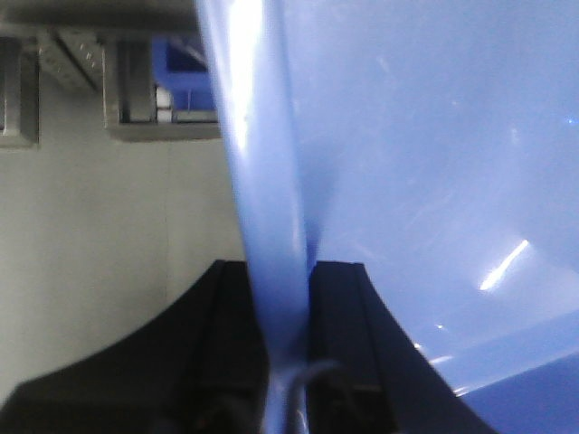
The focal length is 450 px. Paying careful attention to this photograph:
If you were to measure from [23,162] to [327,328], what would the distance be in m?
1.071

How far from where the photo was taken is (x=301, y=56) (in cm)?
15.6

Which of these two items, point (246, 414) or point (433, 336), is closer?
point (246, 414)

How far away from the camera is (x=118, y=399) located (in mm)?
57

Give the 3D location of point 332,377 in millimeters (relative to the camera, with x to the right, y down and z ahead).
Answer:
(8, 29, 71)

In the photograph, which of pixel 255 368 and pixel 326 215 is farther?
pixel 326 215

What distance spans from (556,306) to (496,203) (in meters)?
0.075

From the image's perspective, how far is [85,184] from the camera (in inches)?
39.55

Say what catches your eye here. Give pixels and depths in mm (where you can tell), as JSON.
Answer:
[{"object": "blue tray", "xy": [435, 181], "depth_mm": 185}, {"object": "perforated uprights", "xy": [72, 55]}]

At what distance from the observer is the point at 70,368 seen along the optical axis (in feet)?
0.214

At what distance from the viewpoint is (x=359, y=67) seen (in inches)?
6.29

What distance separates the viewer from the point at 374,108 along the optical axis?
168mm

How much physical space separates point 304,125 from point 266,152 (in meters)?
0.083

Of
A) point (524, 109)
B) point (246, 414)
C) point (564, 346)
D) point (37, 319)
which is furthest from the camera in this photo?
point (37, 319)

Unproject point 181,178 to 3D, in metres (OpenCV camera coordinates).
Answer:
(-0.232, -0.045, 1.071)

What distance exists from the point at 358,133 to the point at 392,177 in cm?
2.4

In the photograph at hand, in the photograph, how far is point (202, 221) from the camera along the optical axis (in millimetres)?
1086

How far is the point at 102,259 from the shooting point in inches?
39.96
